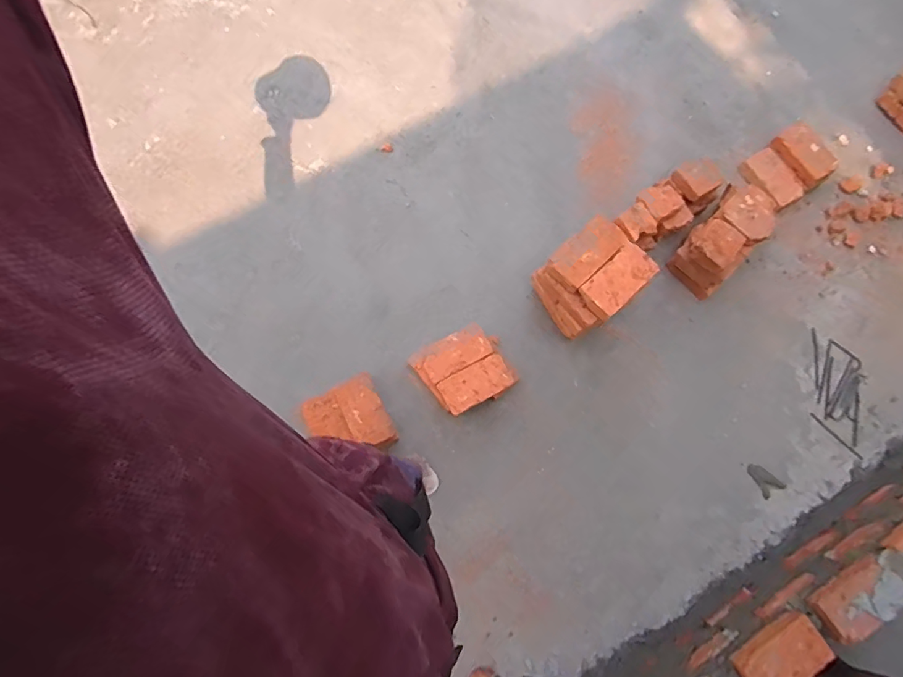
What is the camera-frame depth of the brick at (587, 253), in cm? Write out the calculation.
Edge pixels: (556, 279), (616, 225)
Physical size parallel to the image plane ≈ 20.4 cm
Apparent size = √((616 − 556)² + (279 − 225)²) = 81 px
Focal length ≈ 480 px
Distance = focal length × physical size ÷ apparent size = 480 × 20.4 ÷ 81 = 120.9 cm
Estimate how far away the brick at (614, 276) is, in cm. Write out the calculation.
Edge pixels: (589, 310), (647, 254)
Physical size parallel to the image plane ≈ 20.1 cm
Apparent size = √((647 − 589)² + (310 − 254)²) = 81 px
Distance = focal length × physical size ÷ apparent size = 480 × 20.1 ÷ 81 = 119.1 cm
